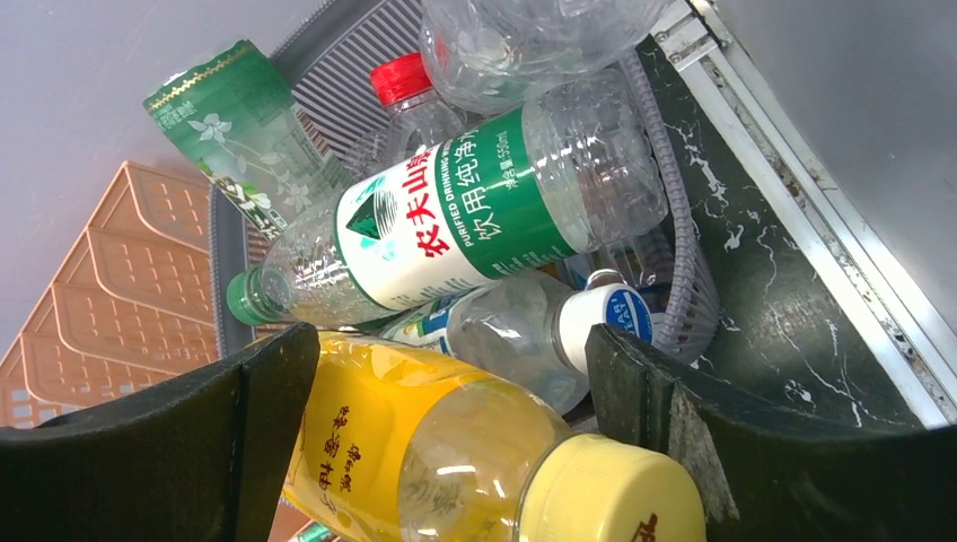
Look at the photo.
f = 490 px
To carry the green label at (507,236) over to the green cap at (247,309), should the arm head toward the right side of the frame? no
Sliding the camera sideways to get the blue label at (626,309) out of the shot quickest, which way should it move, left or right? left
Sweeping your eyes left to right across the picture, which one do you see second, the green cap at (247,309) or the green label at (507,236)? the green label
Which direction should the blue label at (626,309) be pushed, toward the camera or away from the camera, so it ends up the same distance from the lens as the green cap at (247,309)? away from the camera
